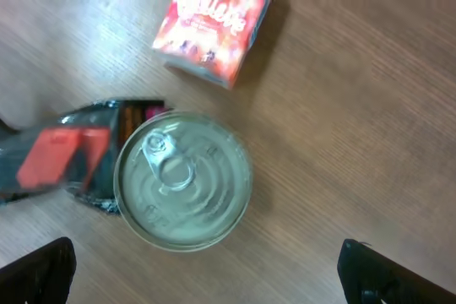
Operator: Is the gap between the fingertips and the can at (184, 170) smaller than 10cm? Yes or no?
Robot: Yes.
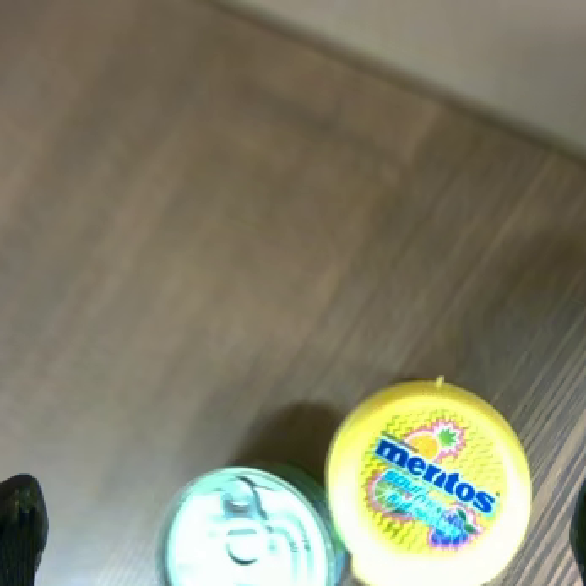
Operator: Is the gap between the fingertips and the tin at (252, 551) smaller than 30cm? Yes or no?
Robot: Yes.
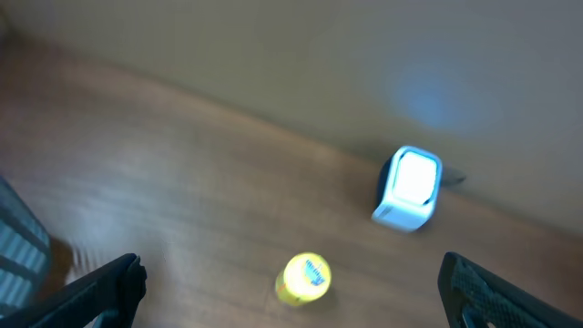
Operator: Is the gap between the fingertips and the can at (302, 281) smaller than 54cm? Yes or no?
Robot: Yes.
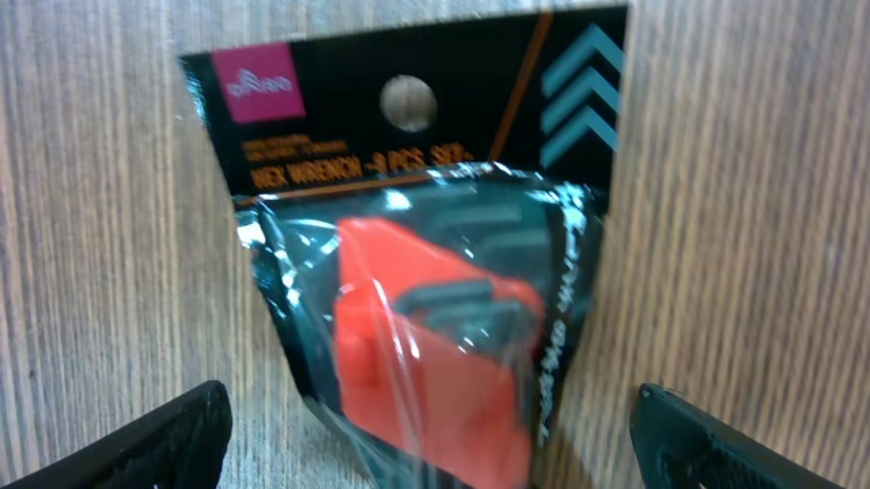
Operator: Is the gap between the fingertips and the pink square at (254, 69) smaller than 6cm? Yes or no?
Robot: No.
